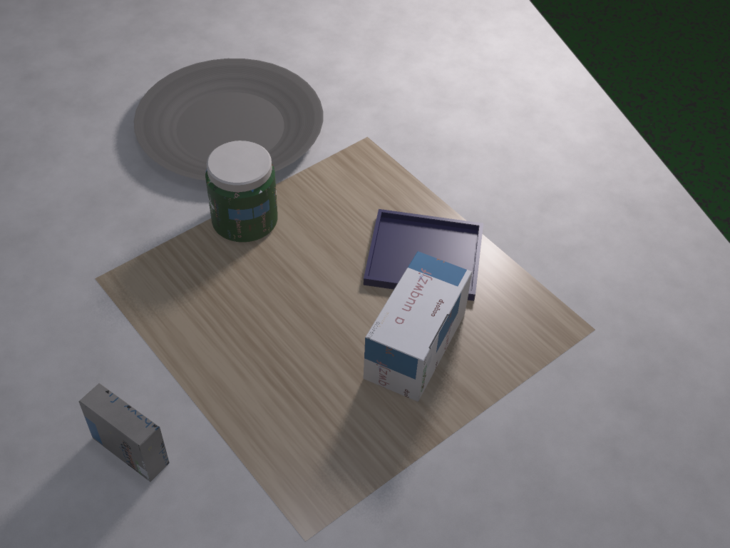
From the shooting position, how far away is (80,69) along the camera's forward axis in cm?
135.0

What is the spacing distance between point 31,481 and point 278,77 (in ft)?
2.168

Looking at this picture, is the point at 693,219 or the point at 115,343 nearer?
the point at 115,343

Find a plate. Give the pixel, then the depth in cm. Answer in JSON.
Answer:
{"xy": [227, 113], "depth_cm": 129.0}

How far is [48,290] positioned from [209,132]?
1.044 ft

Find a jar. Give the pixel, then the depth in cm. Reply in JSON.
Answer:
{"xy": [242, 191], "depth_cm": 107.3}

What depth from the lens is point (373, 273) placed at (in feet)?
3.644

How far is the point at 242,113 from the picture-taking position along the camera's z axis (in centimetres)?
129.1

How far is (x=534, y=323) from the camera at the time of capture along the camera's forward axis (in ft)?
3.519

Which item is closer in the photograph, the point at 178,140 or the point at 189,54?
the point at 178,140

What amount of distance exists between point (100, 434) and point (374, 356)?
0.289 meters

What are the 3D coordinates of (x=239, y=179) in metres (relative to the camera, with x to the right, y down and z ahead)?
(-0.144, -0.108, 1.067)

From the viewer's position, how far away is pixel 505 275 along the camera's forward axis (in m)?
1.119

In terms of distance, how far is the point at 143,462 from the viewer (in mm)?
901

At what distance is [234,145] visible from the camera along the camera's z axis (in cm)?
110.5

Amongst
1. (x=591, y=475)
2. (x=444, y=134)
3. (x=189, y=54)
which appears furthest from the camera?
(x=189, y=54)

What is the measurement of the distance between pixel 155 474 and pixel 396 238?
409 mm

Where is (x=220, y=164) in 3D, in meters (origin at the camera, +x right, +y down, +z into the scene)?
(-0.168, -0.127, 1.083)

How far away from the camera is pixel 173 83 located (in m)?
1.308
